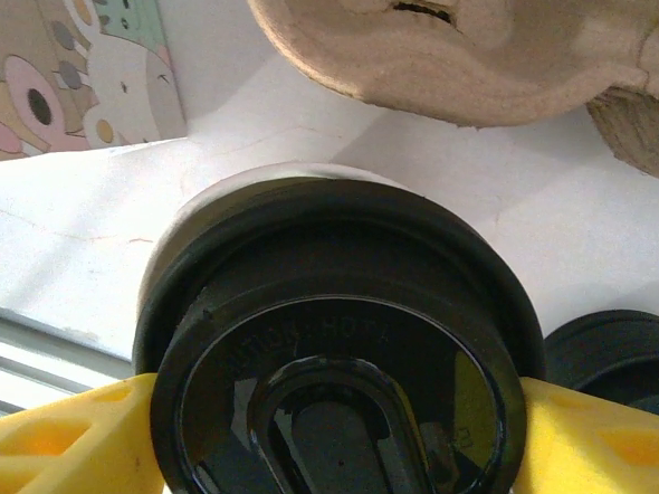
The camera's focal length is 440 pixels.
When the spot at pixel (158,425) and the spot at pixel (173,116) are compared by distance to the camera, the closer is the spot at pixel (158,425).
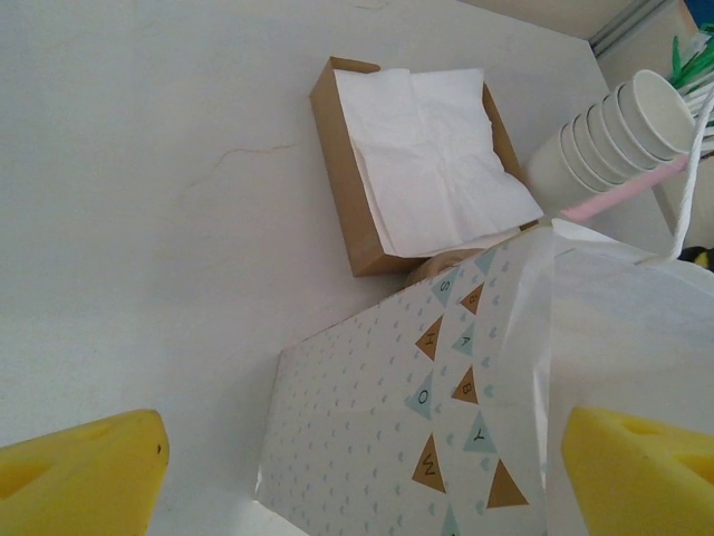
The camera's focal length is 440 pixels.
When the spot at pixel (185,443) and the spot at pixel (250,158) are compared by distance to the camera, the closer is the spot at pixel (185,443).
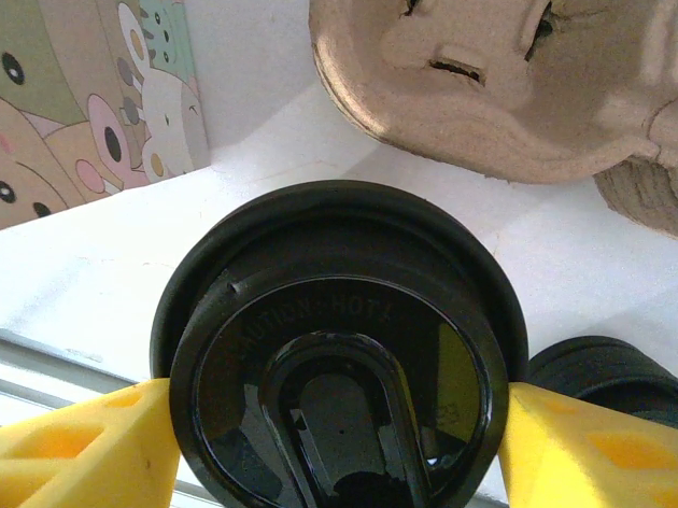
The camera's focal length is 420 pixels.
When the spot at pixel (311,439) and the spot at pixel (527,194) are compared by distance to the camera, the closer is the spot at pixel (311,439).
